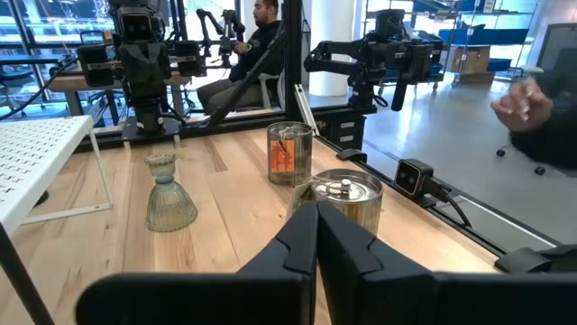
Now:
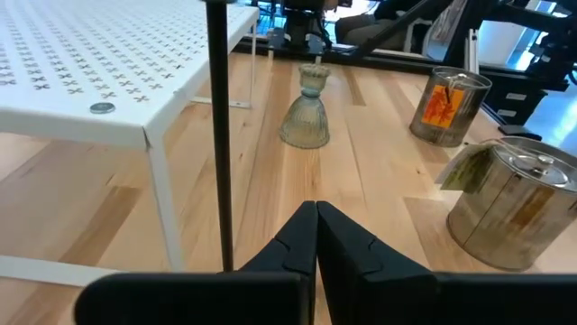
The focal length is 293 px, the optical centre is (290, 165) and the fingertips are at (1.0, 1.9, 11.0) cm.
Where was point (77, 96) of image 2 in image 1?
out of view
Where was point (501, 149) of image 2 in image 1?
[317, 184]
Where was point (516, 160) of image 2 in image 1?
[329, 188]
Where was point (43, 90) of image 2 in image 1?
out of view
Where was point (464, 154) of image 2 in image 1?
[296, 196]
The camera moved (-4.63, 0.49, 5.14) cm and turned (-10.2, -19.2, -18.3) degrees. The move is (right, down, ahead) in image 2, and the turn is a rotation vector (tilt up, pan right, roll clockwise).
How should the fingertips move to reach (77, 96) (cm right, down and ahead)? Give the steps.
Match in image 1: out of view, so can't triangulate
Depth ~ 15.2 cm
Right of the camera ~ -11.2 cm
Down from the camera ~ -3.6 cm
From the fingertips = (right, down, depth) - fingertips = (-11.2, -3.6, 15.2) - (1.0, 1.9, 11.0) = (-12.2, -5.5, 4.2) cm
Would the fingertips close on that exact spot? no
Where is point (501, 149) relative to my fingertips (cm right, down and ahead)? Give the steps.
Match in image 1: (317, 184)
Lens distortion: small
Without the rotation = (317, 184) rotated by (10.2, 19.2, 18.3) degrees = (422, 156)
Shift in x = 422 - 501 = -79 px
Pixels from centre = 422 - 290 = 132 px
Depth = (focal length * move right - pixels from centre * move ahead) / shift = (293 * (-4.63) - 132 * 5.14) / (-79) = (-1356.59 - 678.48) / (-79) = -2035.07 / (-79) = 25.8 cm
Right of the camera ~ 18.8 cm
Down from the camera ~ -1.4 cm
From the fingertips = (right, down, depth) - fingertips = (18.8, -1.4, 25.8) - (1.0, 1.9, 11.0) = (17.8, -3.3, 14.8) cm
Would the fingertips close on that exact spot? no
